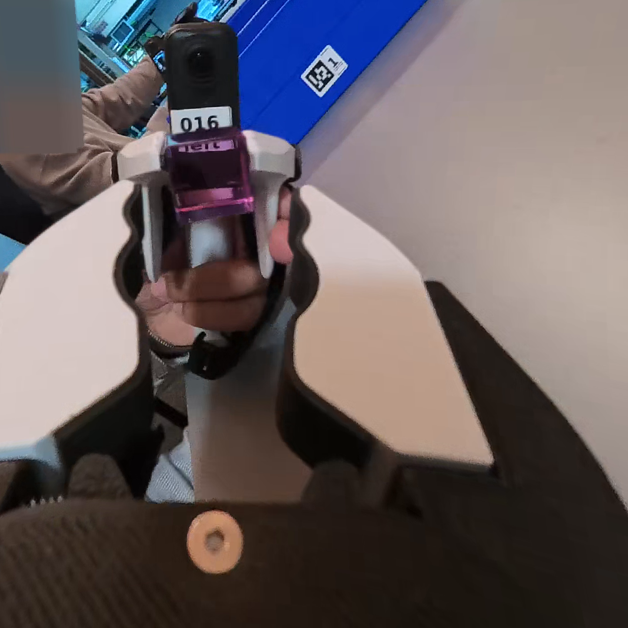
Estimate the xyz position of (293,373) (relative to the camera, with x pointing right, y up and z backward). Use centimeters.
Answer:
(-0.4, -0.8, -7.9)

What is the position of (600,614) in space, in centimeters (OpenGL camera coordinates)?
(2.8, -2.9, -6.4)

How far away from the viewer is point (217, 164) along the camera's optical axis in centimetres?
13.7

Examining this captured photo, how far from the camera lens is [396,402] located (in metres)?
0.078

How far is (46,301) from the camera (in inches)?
3.13

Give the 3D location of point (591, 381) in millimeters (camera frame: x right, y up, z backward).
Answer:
(76, -16, -164)

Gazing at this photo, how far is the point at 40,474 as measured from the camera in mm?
63

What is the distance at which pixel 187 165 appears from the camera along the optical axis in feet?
0.446

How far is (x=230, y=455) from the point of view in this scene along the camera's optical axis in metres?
0.256

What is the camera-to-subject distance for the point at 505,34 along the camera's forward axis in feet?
0.999

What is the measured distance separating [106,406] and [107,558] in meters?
0.022

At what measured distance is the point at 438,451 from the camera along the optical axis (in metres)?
0.074

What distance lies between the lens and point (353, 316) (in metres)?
0.090
